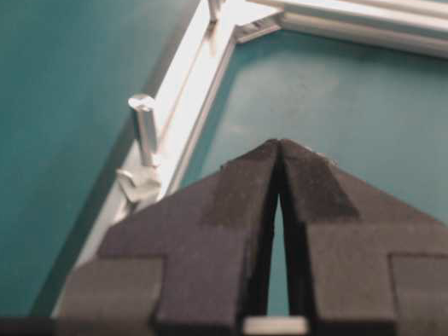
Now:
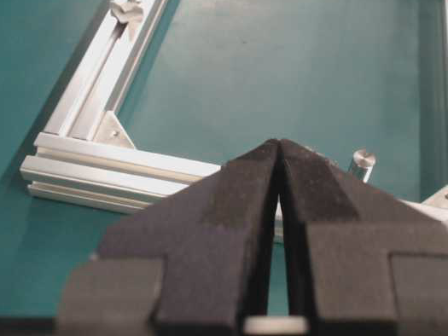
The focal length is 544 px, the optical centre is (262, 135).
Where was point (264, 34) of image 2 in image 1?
hidden
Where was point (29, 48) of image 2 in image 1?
[20, 219]
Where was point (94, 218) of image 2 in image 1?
out of view
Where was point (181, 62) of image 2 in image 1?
hidden
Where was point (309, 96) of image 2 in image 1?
hidden
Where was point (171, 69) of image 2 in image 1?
hidden
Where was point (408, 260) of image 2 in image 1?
on the gripper
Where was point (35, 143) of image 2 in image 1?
out of view
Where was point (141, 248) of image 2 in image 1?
on the gripper
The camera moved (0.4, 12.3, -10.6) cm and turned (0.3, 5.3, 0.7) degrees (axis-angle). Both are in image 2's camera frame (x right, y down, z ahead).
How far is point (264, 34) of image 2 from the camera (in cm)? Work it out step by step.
Same point in image 1: hidden, so can't triangulate
Depth ≈ 45.6 cm
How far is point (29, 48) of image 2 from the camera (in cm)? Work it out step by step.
Same point in image 1: (20, 219)
Lens distortion: small
With the camera's turn undone = (20, 219) rotated by (-0.3, -5.3, -0.7) degrees = (-42, 229)
Disparity in y = 229 - 48 = 181 px
Pixels from centre = 229 - 135 = 94 px
Depth = (focal length · move down - pixels from centre · move ahead) / disparity = (544 · 12.3 - 94 · (-10.6)) / 181 = (6691.2 - (-996.4)) / 181 = 7687.6 / 181 = 42.5 cm
